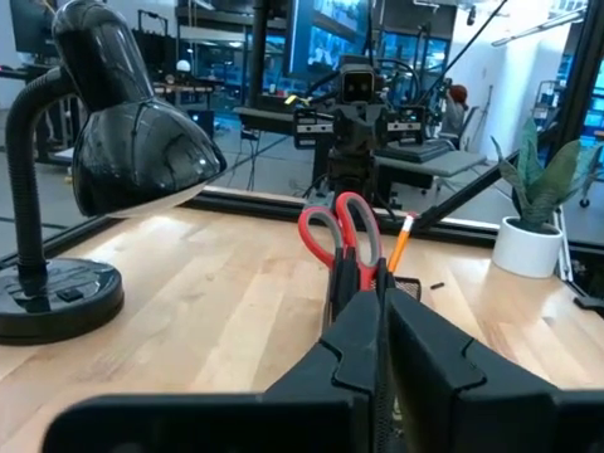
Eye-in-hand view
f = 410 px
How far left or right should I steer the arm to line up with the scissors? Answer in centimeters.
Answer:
1.0 cm left
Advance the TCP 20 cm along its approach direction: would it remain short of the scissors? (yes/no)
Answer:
Yes
